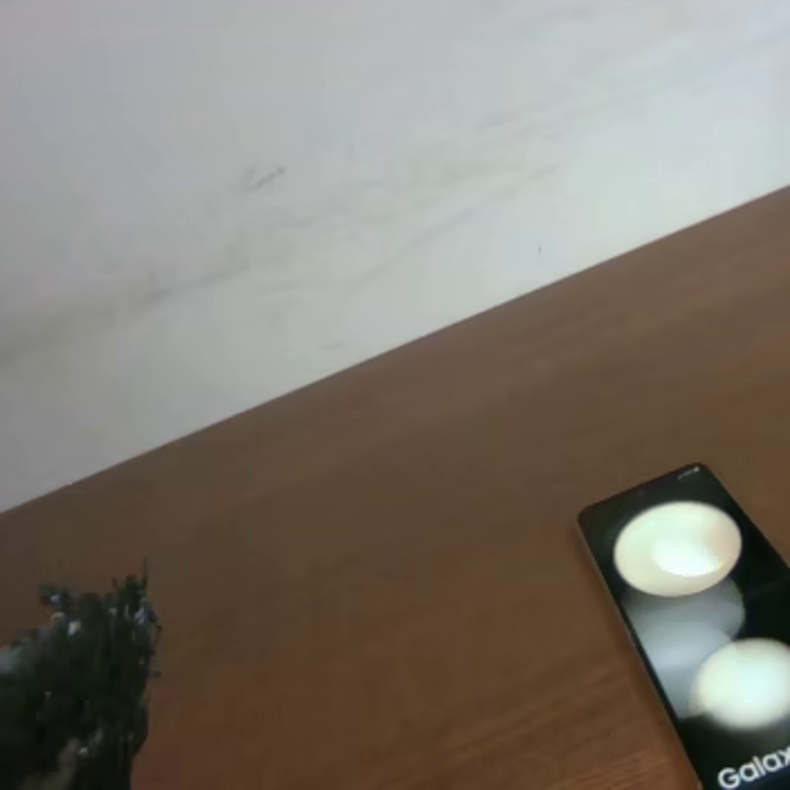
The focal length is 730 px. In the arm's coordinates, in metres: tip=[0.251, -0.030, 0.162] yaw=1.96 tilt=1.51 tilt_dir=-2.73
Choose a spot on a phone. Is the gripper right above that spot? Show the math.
Phone: at (723, 618)
Spot straight below the gripper: below the image
Gap right in the image ≈ 0.032 m
Gap up in the image ≈ 0.138 m
Image right, in the arm's axes = (cos(yaw), sin(yaw)) = (cos(1.96), sin(1.96)) = (-0.379, 0.925)
Image up, in the arm's axes = (-sin(yaw), cos(yaw)) = (-0.925, -0.379)
Move = gap right × image right + gap up × image up = 0.032 × (-0.379, 0.925) + 0.138 × (-0.925, -0.379) = (-0.140, -0.023) m
Target = tip + move = (0.251, -0.030) + (-0.140, -0.023) = (0.111, -0.053) m
Distance to move = √((-0.140)² + (-0.023)²) = 0.142 m
Lined up (within 0.02 m)? 0.142 ≥ 0.02, so no
